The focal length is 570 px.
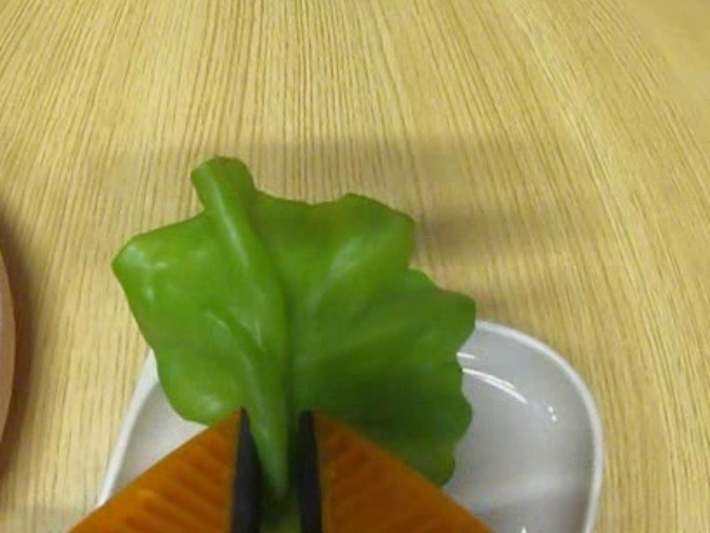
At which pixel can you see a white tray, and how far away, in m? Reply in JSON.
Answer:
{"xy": [537, 427], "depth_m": 0.169}

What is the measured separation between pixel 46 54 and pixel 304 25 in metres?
0.137

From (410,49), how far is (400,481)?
0.730ft

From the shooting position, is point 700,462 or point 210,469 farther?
point 700,462

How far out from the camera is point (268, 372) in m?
0.140

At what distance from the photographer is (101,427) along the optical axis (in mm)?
163

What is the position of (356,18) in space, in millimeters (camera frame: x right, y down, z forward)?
(4, -144, 265)

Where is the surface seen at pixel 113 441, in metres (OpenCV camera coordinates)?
(-0.073, 0.066, 0.161)

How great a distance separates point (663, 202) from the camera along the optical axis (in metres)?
0.221

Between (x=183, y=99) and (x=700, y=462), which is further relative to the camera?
(x=183, y=99)

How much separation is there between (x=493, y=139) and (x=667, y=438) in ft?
0.504

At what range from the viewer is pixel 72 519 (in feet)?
0.479

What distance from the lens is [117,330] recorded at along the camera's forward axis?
179 mm

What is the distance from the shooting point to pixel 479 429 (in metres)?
0.170

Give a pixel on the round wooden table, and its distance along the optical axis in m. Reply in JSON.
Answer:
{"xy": [474, 99], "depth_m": 0.242}

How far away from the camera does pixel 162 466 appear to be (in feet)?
0.380

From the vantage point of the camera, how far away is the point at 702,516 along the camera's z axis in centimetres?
15.6

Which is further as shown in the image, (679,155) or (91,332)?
(679,155)
